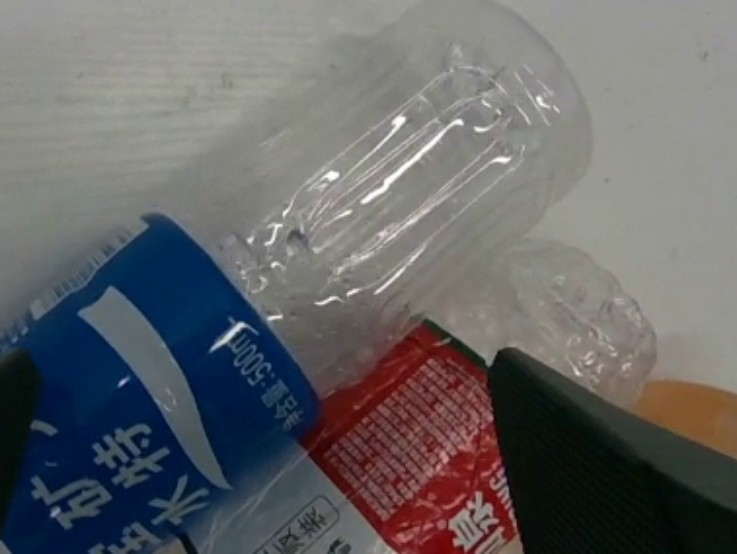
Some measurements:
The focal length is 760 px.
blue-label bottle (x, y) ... [137, 435]
